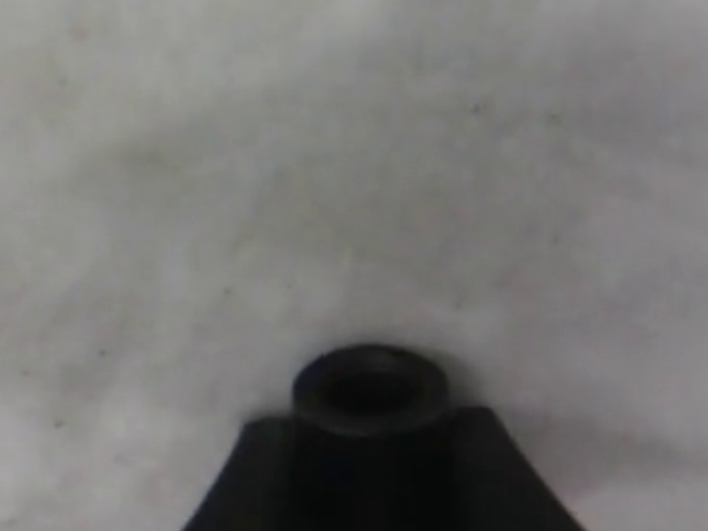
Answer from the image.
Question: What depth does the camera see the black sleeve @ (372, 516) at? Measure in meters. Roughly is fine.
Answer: 0.10 m.

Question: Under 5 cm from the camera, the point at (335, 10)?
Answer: Nope.

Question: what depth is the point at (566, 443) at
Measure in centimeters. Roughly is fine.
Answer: 13 cm.

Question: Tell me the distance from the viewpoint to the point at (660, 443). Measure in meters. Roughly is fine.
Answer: 0.13 m.

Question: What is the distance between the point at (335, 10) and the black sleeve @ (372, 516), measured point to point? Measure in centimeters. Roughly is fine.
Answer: 5 cm.

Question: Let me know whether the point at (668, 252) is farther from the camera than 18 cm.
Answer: Nope.

